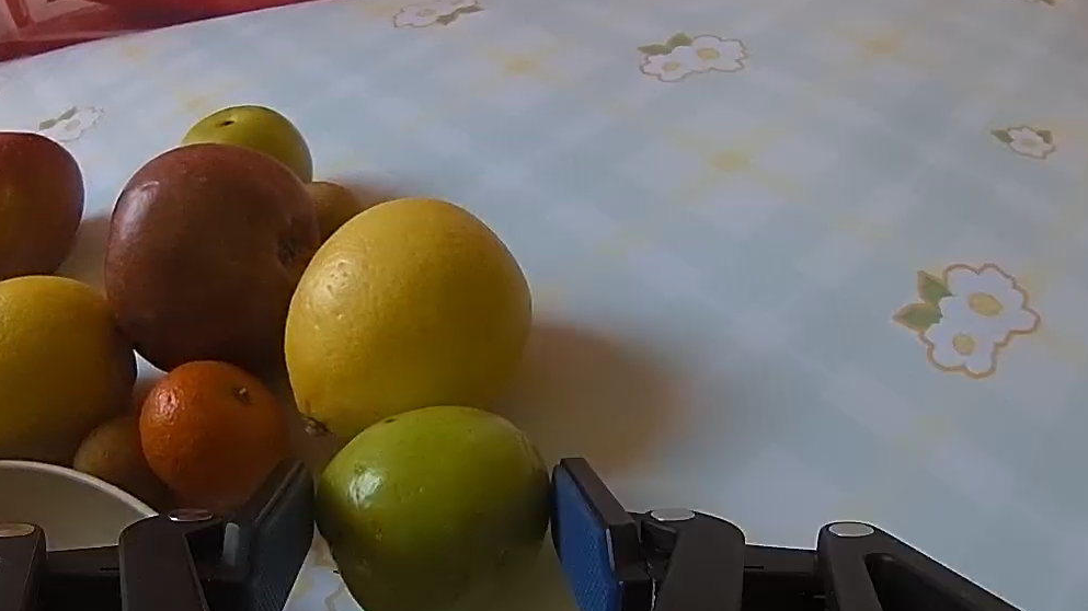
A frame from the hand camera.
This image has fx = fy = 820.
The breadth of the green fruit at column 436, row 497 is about 4 cm.
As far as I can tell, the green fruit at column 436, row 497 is 13 cm from the camera.
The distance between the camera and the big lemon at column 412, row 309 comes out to 18 cm.
